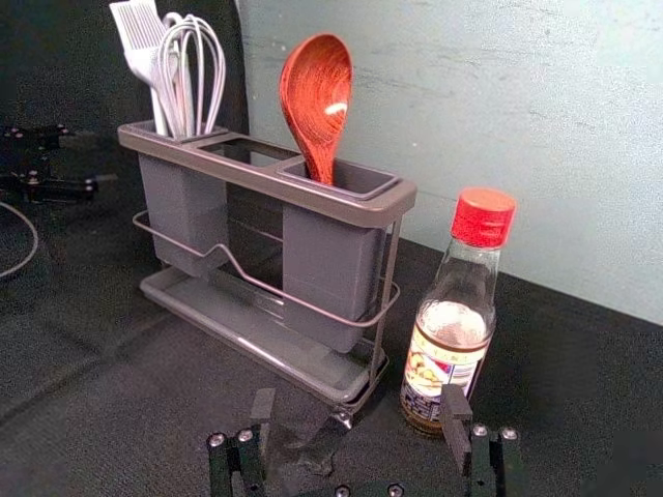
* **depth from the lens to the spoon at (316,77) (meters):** 0.253
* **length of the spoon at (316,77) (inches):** 2.8
